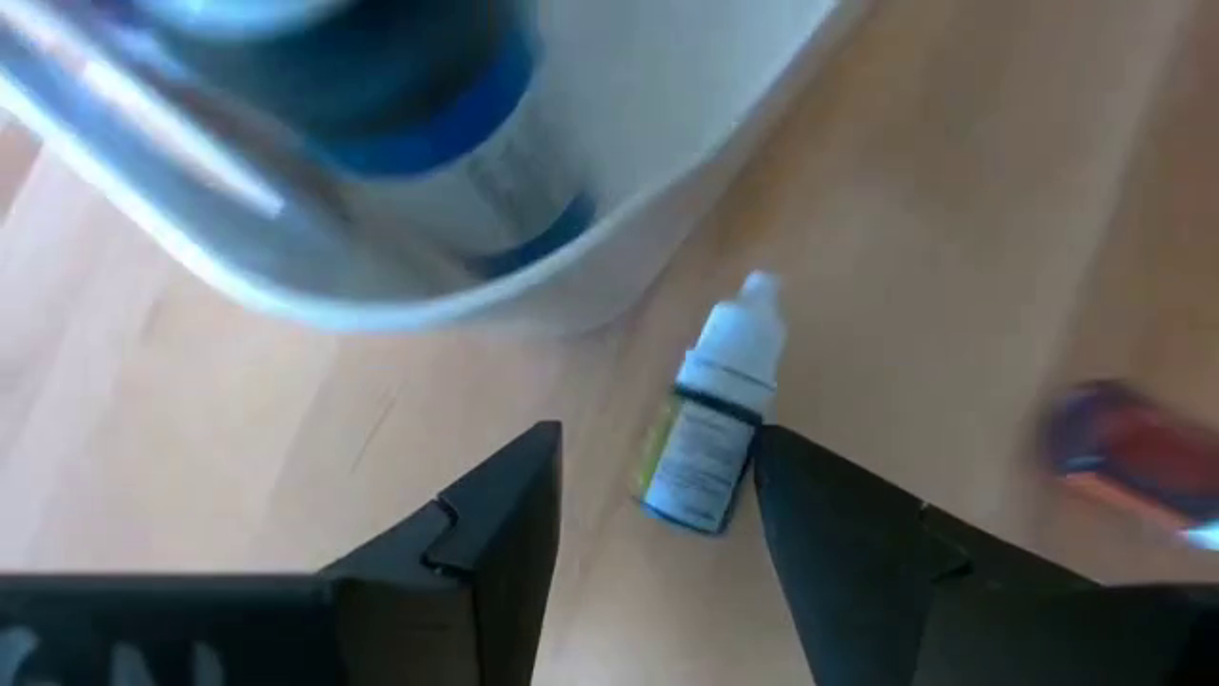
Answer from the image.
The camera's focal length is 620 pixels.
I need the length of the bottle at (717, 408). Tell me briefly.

5.4 centimeters.

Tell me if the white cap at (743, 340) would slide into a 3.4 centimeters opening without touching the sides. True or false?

true

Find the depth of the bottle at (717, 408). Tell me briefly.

Roughly 11.0 centimeters from the viewpoint.

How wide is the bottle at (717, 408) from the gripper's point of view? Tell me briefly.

Somewhere near 1.8 centimeters.

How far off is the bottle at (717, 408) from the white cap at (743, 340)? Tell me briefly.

Around 1.4 centimeters, point to point.

